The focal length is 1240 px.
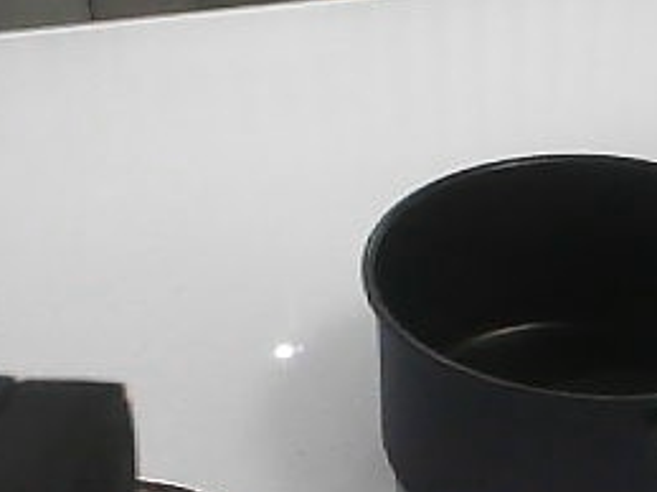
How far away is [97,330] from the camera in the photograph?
58.9cm

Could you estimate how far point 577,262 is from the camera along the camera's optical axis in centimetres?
53.7

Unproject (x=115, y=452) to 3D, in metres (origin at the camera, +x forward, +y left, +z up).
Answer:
(0.109, 0.018, -0.017)

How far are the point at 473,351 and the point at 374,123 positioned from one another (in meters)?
0.251

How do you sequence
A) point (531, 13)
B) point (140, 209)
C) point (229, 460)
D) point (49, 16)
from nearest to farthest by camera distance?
1. point (229, 460)
2. point (140, 209)
3. point (531, 13)
4. point (49, 16)

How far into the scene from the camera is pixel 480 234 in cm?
52.8

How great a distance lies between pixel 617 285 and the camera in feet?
1.751

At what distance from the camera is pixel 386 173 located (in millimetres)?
706

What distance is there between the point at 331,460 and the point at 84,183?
0.909 ft

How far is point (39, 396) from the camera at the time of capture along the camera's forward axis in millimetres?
108

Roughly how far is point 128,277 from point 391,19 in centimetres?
36.3

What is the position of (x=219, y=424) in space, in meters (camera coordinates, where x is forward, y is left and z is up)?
(0.525, 0.044, -0.073)

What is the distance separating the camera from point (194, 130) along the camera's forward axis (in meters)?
0.764

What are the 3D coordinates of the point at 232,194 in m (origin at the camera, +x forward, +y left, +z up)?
(0.694, 0.053, 0.029)

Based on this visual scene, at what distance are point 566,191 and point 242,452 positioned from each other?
0.171 meters

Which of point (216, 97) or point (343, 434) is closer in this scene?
point (343, 434)

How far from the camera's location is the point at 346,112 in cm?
77.6

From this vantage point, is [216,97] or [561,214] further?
[216,97]

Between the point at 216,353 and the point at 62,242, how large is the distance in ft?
0.444

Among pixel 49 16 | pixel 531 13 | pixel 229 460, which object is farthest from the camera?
pixel 49 16

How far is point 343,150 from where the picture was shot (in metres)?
0.732

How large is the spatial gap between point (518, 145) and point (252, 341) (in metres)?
0.234
